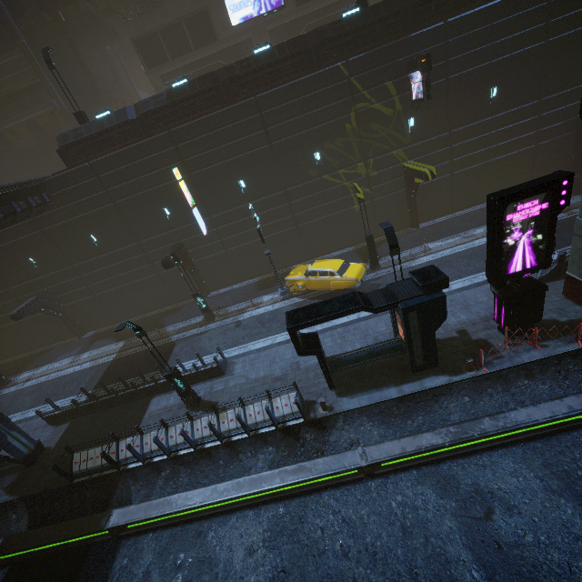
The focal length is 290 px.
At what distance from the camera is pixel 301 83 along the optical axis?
1814 centimetres

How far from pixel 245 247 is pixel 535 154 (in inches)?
885

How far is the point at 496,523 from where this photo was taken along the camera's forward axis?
823 centimetres

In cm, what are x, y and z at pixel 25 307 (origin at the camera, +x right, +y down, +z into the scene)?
(-1976, 125, 2169)

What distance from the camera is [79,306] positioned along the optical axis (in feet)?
81.6

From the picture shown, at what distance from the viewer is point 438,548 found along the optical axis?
8.16 m

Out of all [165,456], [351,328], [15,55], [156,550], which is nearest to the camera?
[156,550]

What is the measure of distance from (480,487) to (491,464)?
0.90 m

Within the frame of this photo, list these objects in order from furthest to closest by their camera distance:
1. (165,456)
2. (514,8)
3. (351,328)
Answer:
(514,8)
(351,328)
(165,456)

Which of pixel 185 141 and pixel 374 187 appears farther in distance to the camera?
pixel 374 187

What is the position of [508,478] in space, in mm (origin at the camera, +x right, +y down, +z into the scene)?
(6707, 5783, 8961)

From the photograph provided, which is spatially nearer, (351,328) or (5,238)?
(351,328)

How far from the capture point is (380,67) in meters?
18.0

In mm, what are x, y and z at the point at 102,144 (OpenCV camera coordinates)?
(-12695, -9881, 19578)

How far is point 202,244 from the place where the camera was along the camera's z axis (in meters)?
22.9

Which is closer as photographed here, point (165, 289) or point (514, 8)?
point (514, 8)

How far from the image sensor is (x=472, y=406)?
1082 cm

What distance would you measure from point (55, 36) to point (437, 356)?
42.7m

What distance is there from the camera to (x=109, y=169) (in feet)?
65.4

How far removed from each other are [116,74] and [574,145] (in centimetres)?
4965

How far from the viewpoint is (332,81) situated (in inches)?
717

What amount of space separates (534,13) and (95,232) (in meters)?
32.0

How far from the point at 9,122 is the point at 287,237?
104 ft
